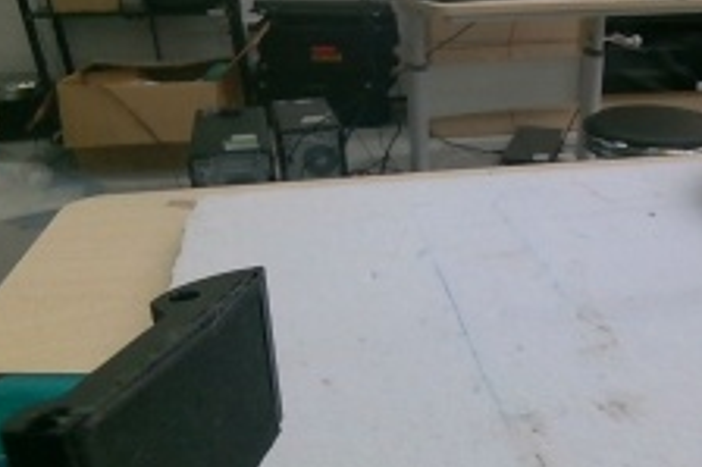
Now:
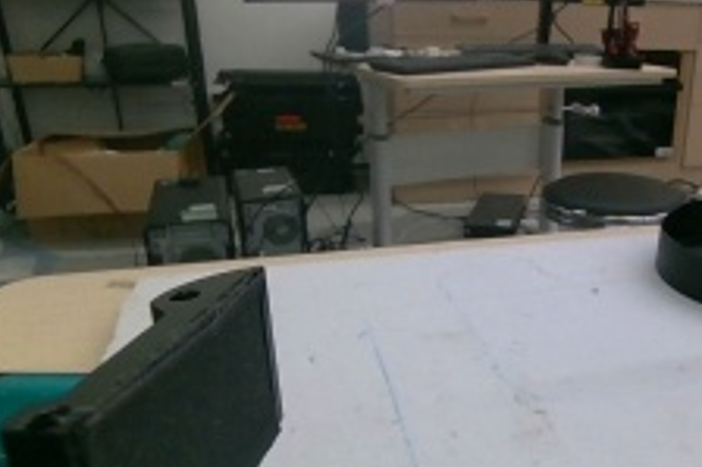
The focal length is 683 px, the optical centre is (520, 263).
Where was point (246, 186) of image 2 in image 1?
[284, 117]
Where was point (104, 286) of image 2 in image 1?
[165, 205]
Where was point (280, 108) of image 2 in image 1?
[316, 38]
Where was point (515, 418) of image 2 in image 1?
[579, 334]
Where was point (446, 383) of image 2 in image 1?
[508, 300]
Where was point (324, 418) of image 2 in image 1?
[391, 330]
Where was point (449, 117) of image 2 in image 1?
[487, 48]
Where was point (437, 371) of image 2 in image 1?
[498, 288]
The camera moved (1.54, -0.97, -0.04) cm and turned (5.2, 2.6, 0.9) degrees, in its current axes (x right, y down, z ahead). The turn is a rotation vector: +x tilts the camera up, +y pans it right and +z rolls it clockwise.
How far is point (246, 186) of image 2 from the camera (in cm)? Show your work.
In image 1: (284, 117)
Lens distortion: small
Without the rotation = (284, 117) rotated by (-5.2, -2.6, -0.9) degrees = (251, 183)
Shift in x = 251 - 246 = 5 px, too small to triangulate
Estimated depth ≈ 174.8 cm
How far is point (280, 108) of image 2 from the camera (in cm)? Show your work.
In image 1: (316, 38)
Lens distortion: small
Without the rotation = (316, 38) rotated by (-5.2, -2.6, -0.9) degrees = (284, 106)
Shift in x = 284 - 280 = 4 px, too small to triangulate
Estimated depth ≈ 257.4 cm
